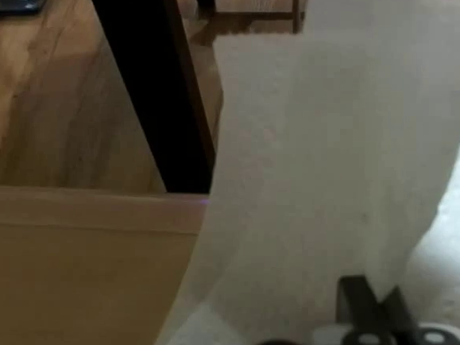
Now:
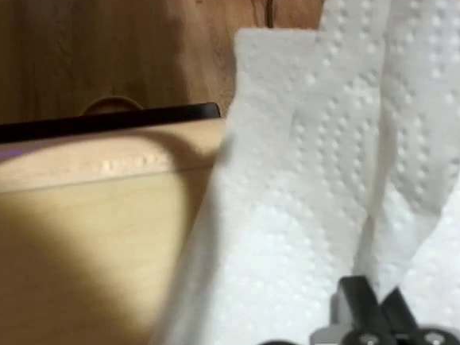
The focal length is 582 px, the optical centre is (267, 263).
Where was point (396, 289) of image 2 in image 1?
moved
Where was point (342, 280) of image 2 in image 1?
moved
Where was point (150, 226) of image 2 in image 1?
out of view
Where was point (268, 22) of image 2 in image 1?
out of view
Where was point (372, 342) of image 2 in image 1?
on the gripper
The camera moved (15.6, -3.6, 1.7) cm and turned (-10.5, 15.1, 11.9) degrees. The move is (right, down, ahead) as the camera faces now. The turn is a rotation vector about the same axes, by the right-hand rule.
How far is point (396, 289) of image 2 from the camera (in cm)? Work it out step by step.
Match in image 1: it moved, so can't triangulate
Depth by eye: about 16.0 cm
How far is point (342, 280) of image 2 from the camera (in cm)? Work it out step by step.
Match in image 1: it moved, so can't triangulate
Depth by eye: about 16.6 cm
